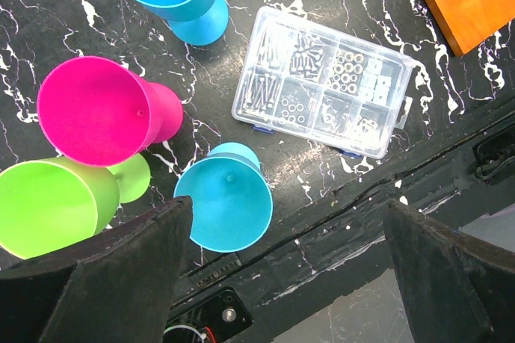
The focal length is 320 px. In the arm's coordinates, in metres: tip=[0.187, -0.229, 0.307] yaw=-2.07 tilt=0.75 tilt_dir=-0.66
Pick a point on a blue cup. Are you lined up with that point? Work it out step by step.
Blue cup: pixel (223, 182)
Spot straight below the gripper: (256, 150)
Gap right in the picture ≈ -0.039 m
Gap up in the picture ≈ -0.026 m
Picture right, in the arm's axes = (cos(yaw), sin(yaw)) = (cos(-2.07), sin(-2.07)) = (-0.479, -0.878)
Picture up, in the arm's axes = (-sin(yaw), cos(yaw)) = (0.878, -0.479)
Move = gap right × picture right + gap up × picture up = -0.039 × (-0.479, -0.878) + (-0.026) × (0.878, -0.479) = (-0.004, 0.047) m
Goal = tip + move = (0.187, -0.229) + (-0.004, 0.047) = (0.183, -0.182) m
Length of the move = √((-0.004)² + 0.047²) = 0.047 m
Lined up (within 0.02 m)? 0.047 ≥ 0.02, so no
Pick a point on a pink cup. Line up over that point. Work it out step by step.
Pink cup: pixel (109, 113)
Spot straight below the gripper: (256, 150)
Gap right in the picture ≈ -0.151 m
Gap up in the picture ≈ 0.047 m
Picture right, in the arm's axes = (cos(yaw), sin(yaw)) = (cos(-2.07), sin(-2.07)) = (-0.479, -0.878)
Picture up, in the arm's axes = (-sin(yaw), cos(yaw)) = (0.878, -0.479)
Move = gap right × picture right + gap up × picture up = -0.151 × (-0.479, -0.878) + 0.047 × (0.878, -0.479) = (0.114, 0.110) m
Goal = tip + move = (0.187, -0.229) + (0.114, 0.110) = (0.301, -0.119) m
Length of the move = √(0.114² + 0.110²) = 0.158 m
Lined up to begin with (within 0.02 m)? 0.158 ≥ 0.02, so no
